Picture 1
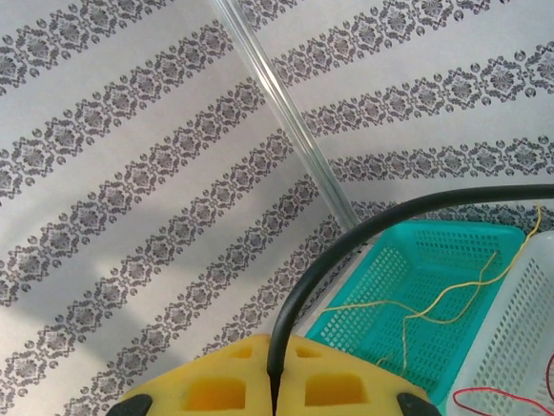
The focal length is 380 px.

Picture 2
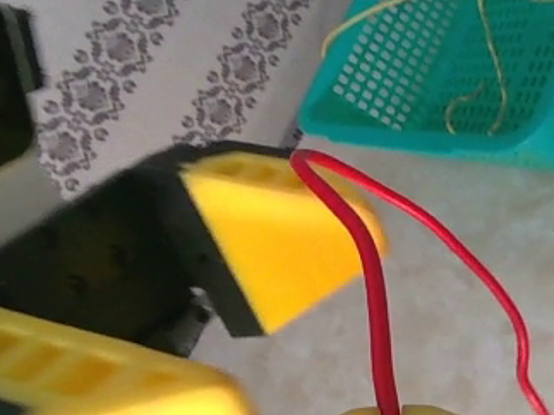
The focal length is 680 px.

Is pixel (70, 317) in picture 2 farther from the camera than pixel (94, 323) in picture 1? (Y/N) N
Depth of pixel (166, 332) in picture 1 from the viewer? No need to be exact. roughly 0.76 metres
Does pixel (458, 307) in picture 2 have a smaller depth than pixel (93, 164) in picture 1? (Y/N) Y
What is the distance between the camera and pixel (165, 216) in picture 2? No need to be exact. roughly 0.21 metres
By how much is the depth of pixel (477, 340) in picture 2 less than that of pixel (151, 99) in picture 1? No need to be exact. 0.24 metres
